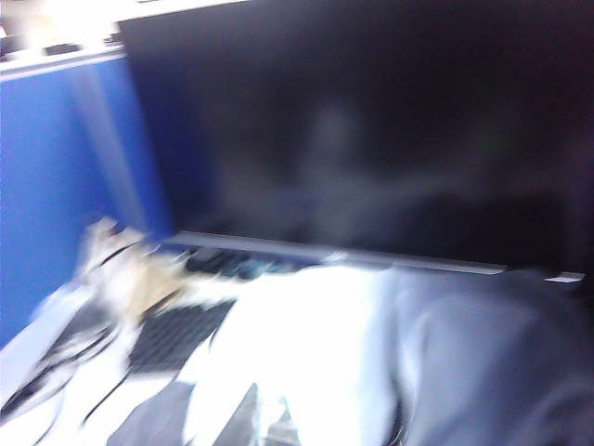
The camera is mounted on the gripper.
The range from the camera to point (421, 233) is 567 mm.
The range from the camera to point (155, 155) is 686 mm.
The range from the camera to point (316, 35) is 493 mm.
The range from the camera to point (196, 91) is 593 mm.
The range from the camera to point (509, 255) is 531 mm.
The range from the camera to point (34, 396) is 645 mm.
